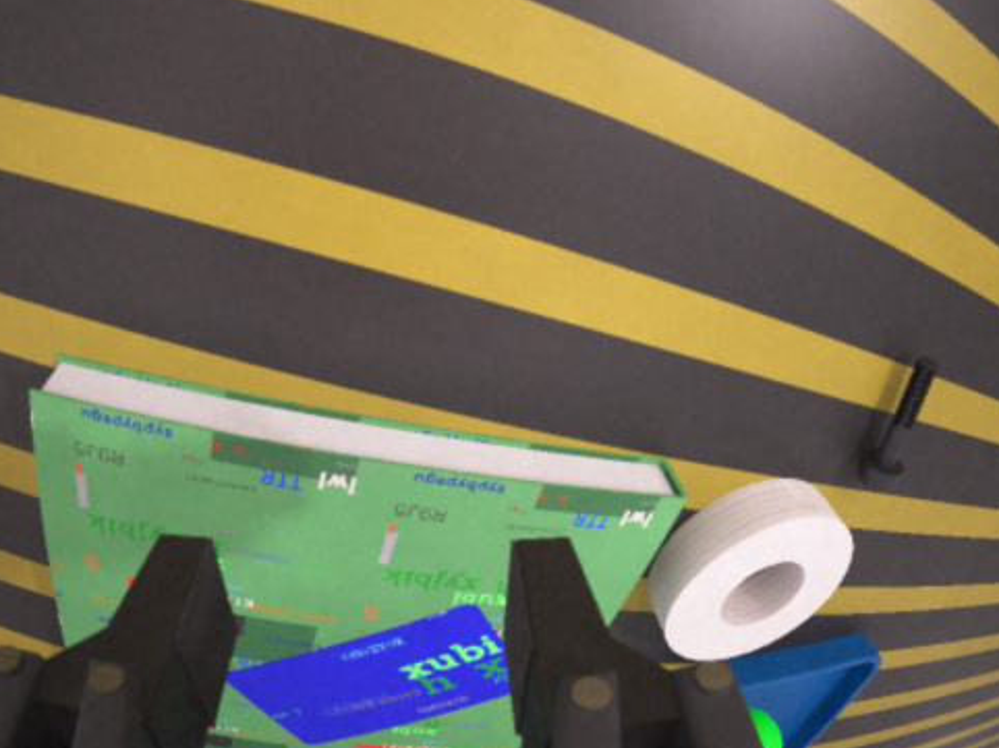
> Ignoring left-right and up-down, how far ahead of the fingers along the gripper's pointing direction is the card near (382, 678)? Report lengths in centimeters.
The card near (382, 678): 5.3 cm.
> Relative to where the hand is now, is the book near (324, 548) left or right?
For the book near (324, 548), it's left.
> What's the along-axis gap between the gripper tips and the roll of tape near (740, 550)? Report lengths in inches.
Roughly 2.3 in ahead of the tips.
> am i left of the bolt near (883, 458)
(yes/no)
Yes
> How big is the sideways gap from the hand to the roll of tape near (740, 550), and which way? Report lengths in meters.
0.103 m to the right, more or less.
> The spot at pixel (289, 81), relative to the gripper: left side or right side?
For the spot at pixel (289, 81), it's left.
